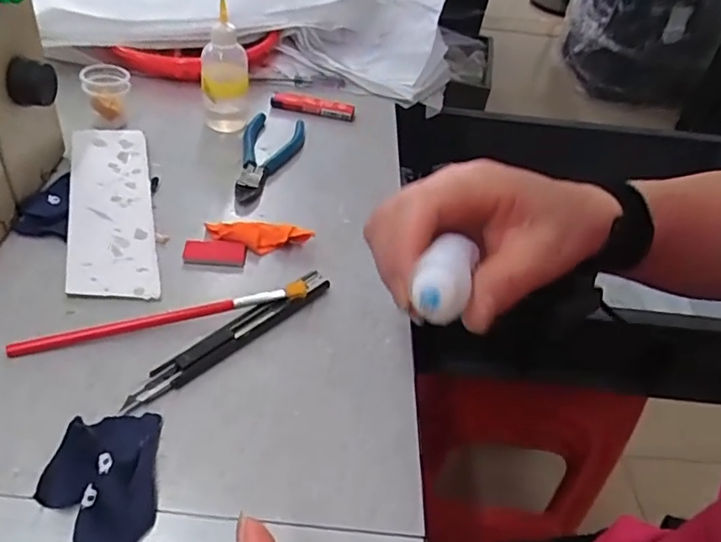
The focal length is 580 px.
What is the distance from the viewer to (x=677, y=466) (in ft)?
3.996

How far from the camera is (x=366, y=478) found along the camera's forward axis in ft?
0.941

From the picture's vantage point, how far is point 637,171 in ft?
3.061

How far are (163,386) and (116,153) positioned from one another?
22.5 centimetres

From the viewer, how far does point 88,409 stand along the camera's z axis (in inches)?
11.40

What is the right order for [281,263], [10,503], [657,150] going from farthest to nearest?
[657,150] → [281,263] → [10,503]

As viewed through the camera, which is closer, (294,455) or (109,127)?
(294,455)

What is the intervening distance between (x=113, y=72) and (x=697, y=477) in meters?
1.296

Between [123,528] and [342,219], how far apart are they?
256 millimetres

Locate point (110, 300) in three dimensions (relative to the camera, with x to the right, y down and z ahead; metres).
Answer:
(-0.151, 0.018, 0.341)

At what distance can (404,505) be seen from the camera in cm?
28.0

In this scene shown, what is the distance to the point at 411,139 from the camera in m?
0.848

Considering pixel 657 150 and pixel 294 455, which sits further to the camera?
pixel 657 150

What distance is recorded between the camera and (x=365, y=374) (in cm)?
33.3

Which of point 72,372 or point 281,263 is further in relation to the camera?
point 281,263

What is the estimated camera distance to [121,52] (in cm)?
53.9

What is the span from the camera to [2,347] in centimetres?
30.6

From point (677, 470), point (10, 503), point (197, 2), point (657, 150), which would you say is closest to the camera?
point (10, 503)

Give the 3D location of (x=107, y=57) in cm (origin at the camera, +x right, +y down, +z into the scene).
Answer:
(-24.4, -20.7, 54.0)

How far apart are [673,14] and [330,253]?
8.372 ft

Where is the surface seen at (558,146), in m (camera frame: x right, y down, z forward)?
(0.299, -0.190, 0.894)

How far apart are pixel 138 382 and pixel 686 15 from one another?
109.70 inches

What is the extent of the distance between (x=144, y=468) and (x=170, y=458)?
1.6 centimetres
